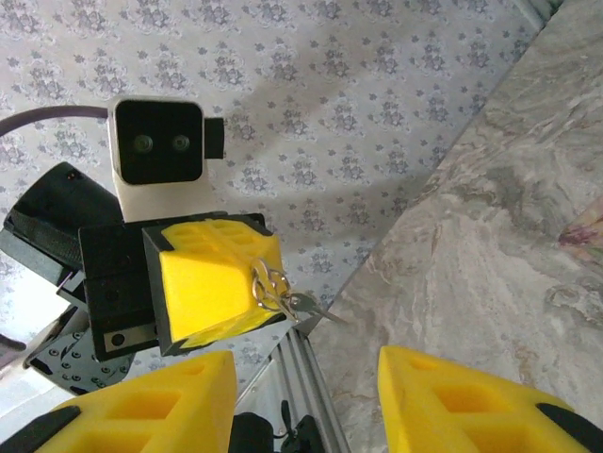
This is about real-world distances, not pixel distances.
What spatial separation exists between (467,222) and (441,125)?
0.26m

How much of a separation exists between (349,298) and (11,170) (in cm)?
55.9

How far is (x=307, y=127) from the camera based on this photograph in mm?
622

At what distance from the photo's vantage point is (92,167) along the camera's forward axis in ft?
1.88

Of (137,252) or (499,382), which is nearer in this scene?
(499,382)

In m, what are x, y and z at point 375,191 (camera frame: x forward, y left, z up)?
(0.678, -0.134, 0.066)

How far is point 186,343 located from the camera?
0.470 feet

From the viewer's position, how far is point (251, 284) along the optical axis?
126mm

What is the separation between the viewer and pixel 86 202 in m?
0.24

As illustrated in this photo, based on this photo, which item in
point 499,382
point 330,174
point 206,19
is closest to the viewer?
point 499,382

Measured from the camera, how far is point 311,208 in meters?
0.66

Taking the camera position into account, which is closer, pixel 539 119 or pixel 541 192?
pixel 541 192

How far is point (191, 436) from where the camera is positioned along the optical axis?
62 millimetres

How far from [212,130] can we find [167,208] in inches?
1.90

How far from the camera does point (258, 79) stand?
58.5 centimetres

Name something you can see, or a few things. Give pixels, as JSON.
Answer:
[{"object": "key ring", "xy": [268, 284]}]

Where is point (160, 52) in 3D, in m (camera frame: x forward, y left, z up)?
(0.545, 0.212, 0.261)

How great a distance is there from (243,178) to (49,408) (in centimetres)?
41.8
